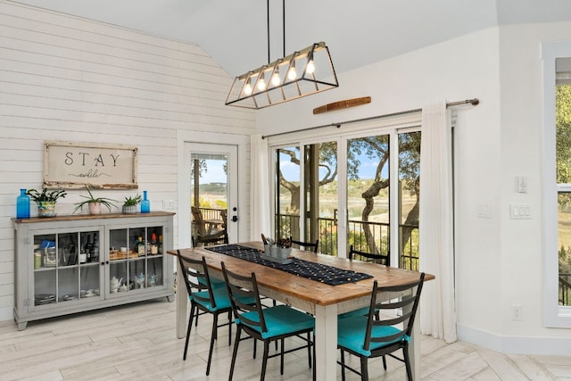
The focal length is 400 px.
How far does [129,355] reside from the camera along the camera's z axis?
129 inches

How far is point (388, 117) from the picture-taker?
413 cm

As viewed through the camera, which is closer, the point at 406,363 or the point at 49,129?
the point at 406,363

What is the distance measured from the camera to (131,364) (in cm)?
312

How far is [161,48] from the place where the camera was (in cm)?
511

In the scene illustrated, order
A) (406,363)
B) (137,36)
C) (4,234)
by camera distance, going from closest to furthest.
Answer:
(406,363) → (4,234) → (137,36)

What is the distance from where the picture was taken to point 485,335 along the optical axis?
340cm

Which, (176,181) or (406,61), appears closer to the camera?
(406,61)

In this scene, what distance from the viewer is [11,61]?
414 centimetres

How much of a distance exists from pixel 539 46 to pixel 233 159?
12.8 feet

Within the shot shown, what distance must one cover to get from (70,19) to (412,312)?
4658 millimetres

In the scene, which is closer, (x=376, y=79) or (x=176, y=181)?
(x=376, y=79)

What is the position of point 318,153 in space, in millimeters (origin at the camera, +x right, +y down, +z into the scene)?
(429, -480, 5074)

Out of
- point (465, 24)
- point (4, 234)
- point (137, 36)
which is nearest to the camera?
point (465, 24)

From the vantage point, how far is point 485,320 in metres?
3.41

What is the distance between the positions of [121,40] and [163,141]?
1.29 metres

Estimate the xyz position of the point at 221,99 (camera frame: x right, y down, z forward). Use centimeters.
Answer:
(-90, -129, 562)

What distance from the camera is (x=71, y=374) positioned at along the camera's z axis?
2.96 m

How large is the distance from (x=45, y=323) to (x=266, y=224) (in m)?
2.83

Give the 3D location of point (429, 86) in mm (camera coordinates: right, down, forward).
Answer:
(1374, -995, 3775)

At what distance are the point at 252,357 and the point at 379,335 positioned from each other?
1251mm

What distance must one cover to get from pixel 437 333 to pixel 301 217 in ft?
7.38

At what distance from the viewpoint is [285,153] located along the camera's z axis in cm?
566
